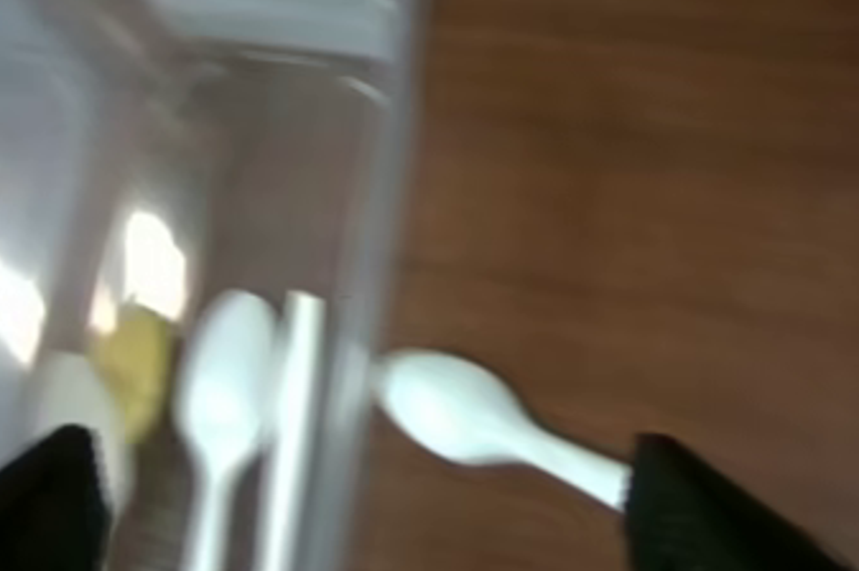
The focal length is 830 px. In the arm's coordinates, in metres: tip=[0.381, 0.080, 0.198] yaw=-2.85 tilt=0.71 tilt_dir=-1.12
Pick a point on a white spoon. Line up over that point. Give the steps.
White spoon: at (452, 406)
Spot straight below the gripper: (441, 421)
Offset right in the image ≈ 0.004 m
Offset up in the image ≈ 0.005 m
Image right, in the arm's axes = (cos(yaw), sin(yaw)) = (cos(-2.85), sin(-2.85)) = (-0.958, -0.287)
Image up, in the arm's axes = (-sin(yaw), cos(yaw)) = (0.287, -0.958)
Move = offset right × image right + offset up × image up = 0.004 × (-0.958, -0.287) + 0.005 × (0.287, -0.958) = (-0.002, -0.006) m
New position = tip + move = (0.381, 0.080) + (-0.002, -0.006) = (0.379, 0.074) m
Length of the move = √((-0.002)² + (-0.006)²) = 0.006 m
Lined up before moving (within 0.02 m)? 0.006 < 0.02, so yes
